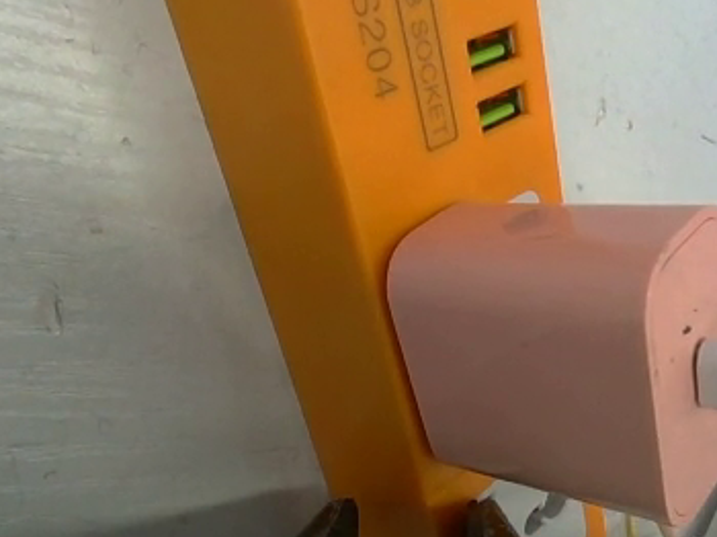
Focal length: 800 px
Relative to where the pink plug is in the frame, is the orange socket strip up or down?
up
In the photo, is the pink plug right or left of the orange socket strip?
right
